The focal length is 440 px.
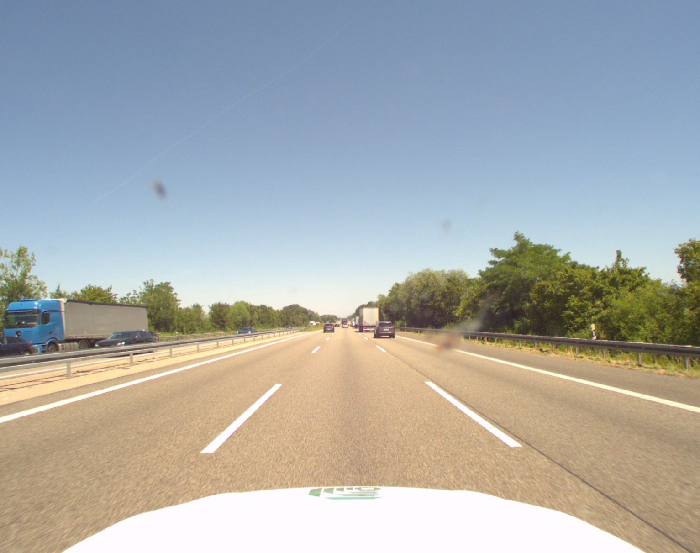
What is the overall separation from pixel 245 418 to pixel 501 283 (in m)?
32.7

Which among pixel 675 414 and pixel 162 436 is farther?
pixel 675 414

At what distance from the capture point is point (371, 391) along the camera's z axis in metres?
9.40

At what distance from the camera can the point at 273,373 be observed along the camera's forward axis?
13.2 metres

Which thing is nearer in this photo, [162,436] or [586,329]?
[162,436]

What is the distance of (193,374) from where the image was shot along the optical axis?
13.2 meters

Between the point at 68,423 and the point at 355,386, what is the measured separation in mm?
5971

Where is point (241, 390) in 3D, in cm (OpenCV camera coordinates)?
(-247, 257, 978)

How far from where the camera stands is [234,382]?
36.8 feet

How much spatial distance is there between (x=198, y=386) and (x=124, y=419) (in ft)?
12.1

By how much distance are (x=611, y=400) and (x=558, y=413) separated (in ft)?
6.41

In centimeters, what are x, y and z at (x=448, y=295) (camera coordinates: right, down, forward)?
(1248, 257, 5716)

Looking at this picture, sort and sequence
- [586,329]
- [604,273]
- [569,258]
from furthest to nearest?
[569,258] > [604,273] > [586,329]

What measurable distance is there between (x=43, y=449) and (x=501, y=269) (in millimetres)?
34587

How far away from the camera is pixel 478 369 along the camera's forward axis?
13.8 meters

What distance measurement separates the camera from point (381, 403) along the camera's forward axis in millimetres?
8086

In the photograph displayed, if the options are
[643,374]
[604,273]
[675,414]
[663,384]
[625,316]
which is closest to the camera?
[675,414]

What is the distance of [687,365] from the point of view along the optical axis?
14.9 meters

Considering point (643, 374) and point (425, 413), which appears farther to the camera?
point (643, 374)

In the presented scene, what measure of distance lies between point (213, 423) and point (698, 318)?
795 inches

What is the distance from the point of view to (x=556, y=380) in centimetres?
1116

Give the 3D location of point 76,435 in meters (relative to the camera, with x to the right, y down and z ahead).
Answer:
(-3.85, 2.20, 5.94)

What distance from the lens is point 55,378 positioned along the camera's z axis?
1275 cm
